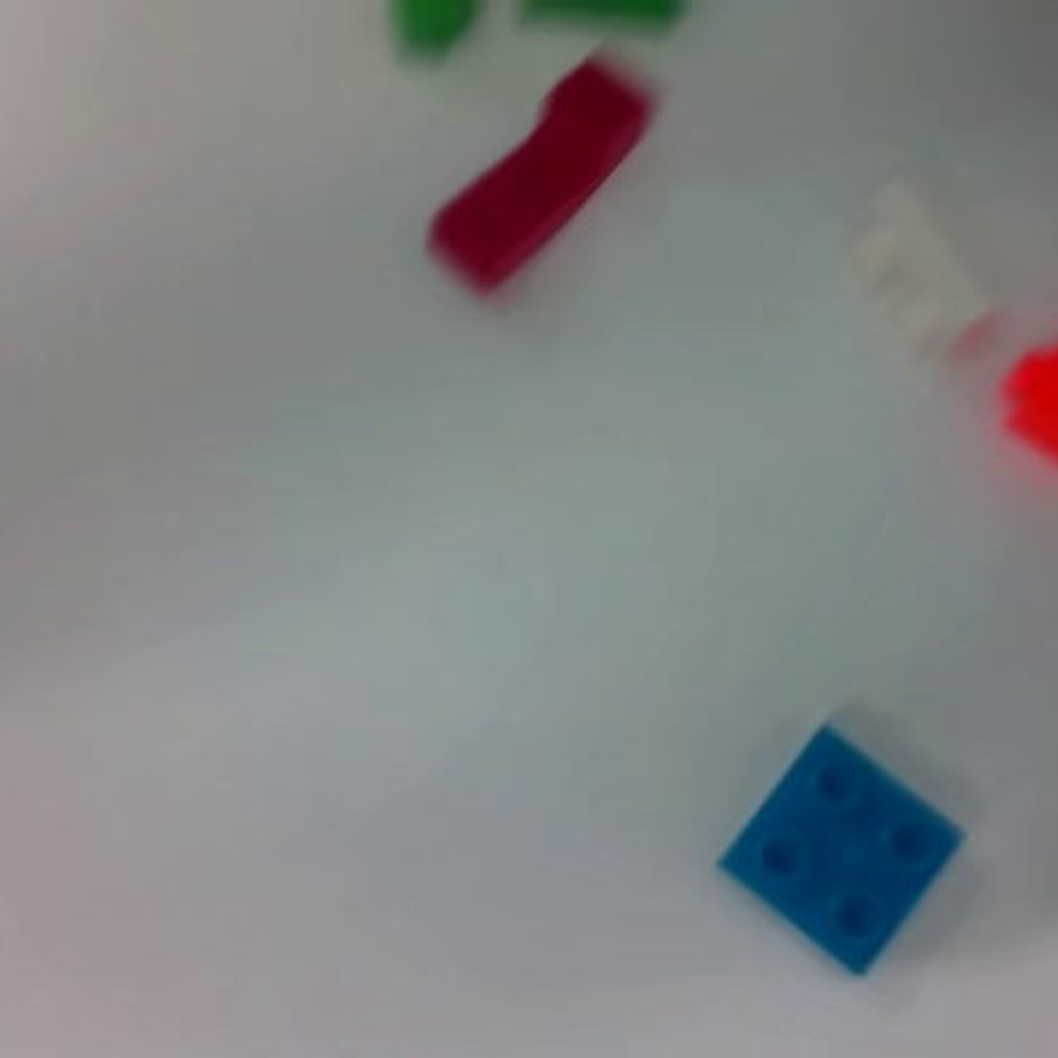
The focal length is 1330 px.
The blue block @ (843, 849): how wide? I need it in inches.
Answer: Around 1.2 in.
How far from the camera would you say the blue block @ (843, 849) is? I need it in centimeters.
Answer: Around 23.4 cm.
